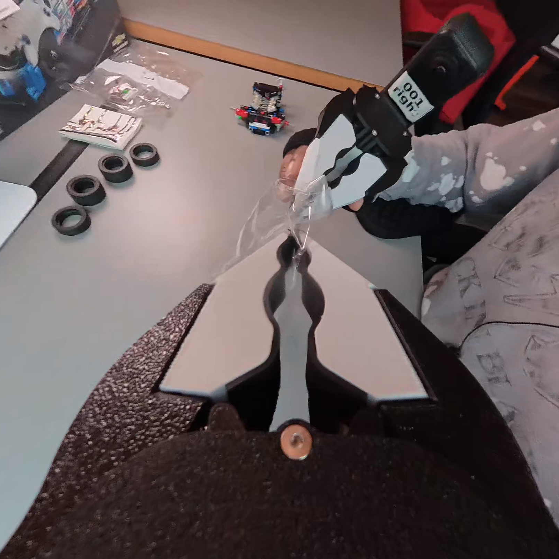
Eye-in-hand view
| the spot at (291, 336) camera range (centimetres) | 36.7 |
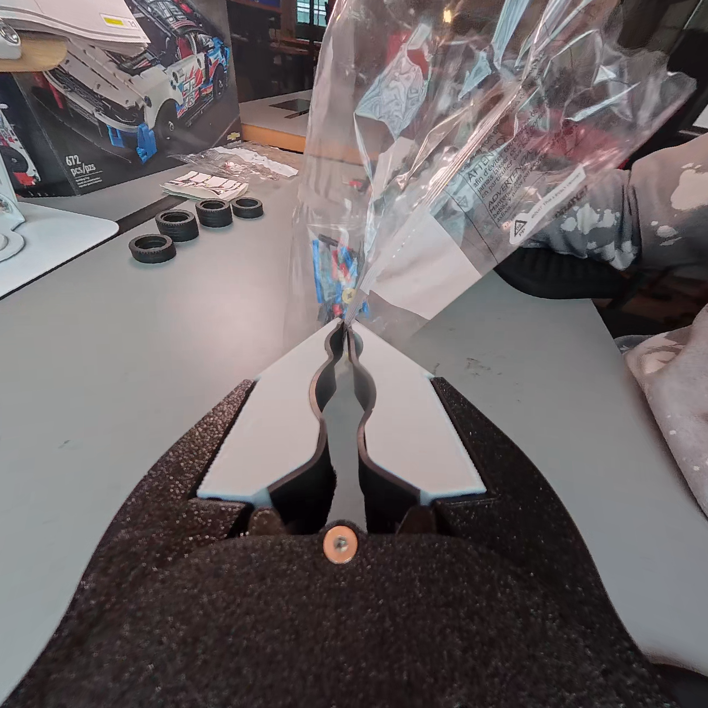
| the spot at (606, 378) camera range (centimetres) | 28.3 |
